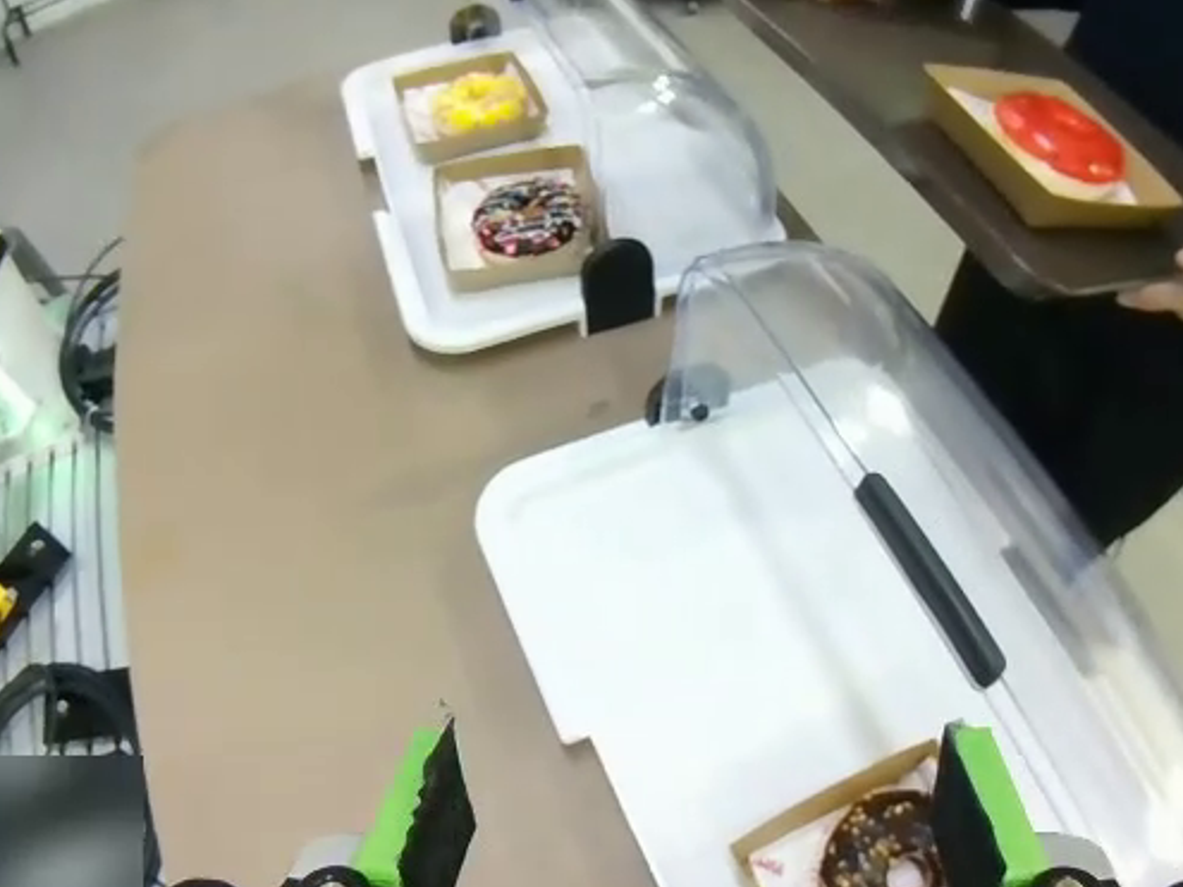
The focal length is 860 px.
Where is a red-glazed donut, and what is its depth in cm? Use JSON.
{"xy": [1055, 130], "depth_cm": 43.7}
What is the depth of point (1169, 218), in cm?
44.3
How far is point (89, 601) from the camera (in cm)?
64.5
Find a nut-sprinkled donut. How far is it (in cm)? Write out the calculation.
Position in the image: (529, 218)
Opposite edges: (475, 231), (580, 205)
Size in pixels = sqrt((580 - 475)^2 + (231 - 205)^2) = 108 px
True size ≈ 8.4 cm
Distance from the camera = focal length * true size / size in pixels = 860 * 8.4 / 108 = 66.9 cm
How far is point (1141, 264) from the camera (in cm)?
41.7
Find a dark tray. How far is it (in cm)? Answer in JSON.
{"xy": [863, 51], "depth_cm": 52.7}
